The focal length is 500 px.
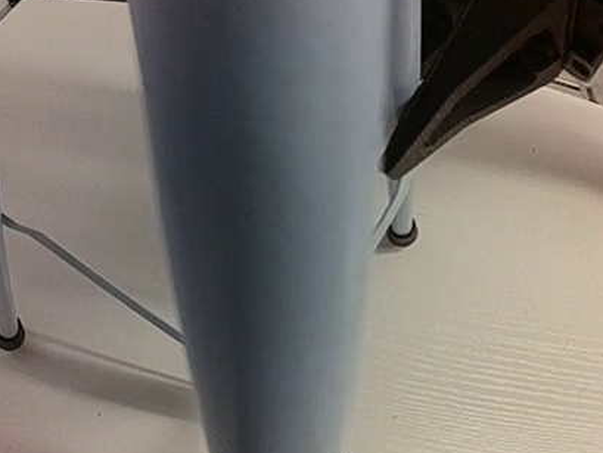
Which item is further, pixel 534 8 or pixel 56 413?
pixel 56 413

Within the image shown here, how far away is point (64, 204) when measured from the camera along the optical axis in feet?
1.064

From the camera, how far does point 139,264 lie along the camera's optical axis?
0.996 ft

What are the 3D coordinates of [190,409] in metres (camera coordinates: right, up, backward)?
(-0.060, -0.100, -0.257)

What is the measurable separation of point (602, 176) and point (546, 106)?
0.088m

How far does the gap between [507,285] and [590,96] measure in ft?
1.012

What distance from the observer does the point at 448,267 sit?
1.056ft

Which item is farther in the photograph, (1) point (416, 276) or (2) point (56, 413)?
(1) point (416, 276)

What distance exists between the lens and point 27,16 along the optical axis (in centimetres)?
45.2

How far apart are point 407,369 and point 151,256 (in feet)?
0.565

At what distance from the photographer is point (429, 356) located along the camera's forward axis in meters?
0.286

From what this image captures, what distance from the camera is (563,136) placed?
410 millimetres

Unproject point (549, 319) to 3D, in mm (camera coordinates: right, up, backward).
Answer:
(166, -62, -305)

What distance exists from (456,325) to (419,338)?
0.027 m

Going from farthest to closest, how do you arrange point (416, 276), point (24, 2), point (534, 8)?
point (24, 2) > point (416, 276) > point (534, 8)

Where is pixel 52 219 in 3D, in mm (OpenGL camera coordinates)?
(-171, 5, -316)

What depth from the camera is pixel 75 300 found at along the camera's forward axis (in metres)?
0.286

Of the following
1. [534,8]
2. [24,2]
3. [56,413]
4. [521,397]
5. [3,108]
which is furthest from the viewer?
[24,2]

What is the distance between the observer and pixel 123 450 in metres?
0.239

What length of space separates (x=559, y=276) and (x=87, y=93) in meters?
0.398

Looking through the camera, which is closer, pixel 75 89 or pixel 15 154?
pixel 15 154

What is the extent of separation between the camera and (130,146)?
0.358 metres

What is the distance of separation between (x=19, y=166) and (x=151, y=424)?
0.729 feet
